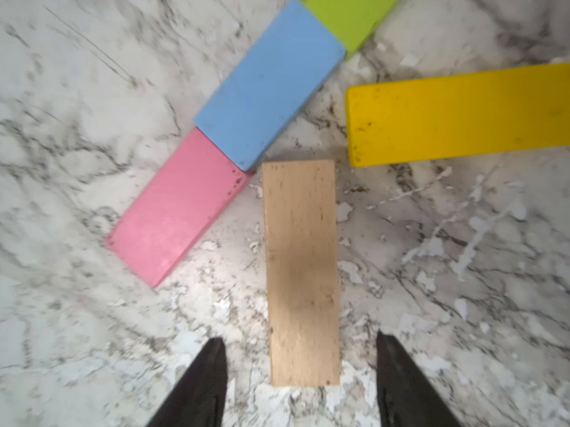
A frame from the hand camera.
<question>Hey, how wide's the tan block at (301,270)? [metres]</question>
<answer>0.029 metres</answer>
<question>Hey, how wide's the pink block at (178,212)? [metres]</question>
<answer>0.029 metres</answer>
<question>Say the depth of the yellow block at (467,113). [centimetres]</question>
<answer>12.1 centimetres</answer>
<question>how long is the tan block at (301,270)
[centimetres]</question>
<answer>8.8 centimetres</answer>
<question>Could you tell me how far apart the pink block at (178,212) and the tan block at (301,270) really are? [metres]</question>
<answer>0.054 metres</answer>
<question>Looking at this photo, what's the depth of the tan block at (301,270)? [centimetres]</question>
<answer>12.7 centimetres</answer>
